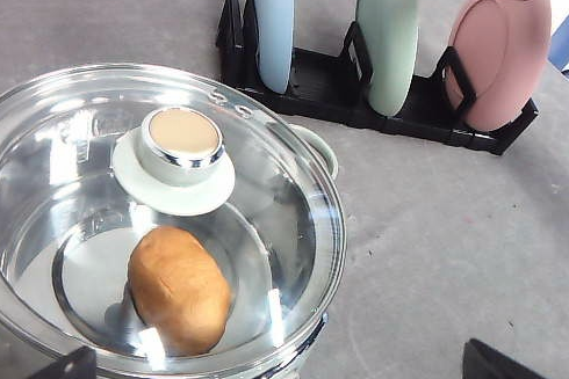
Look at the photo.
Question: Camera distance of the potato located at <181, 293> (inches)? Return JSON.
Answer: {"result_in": 13}

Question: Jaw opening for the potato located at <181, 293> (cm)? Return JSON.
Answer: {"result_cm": 8}

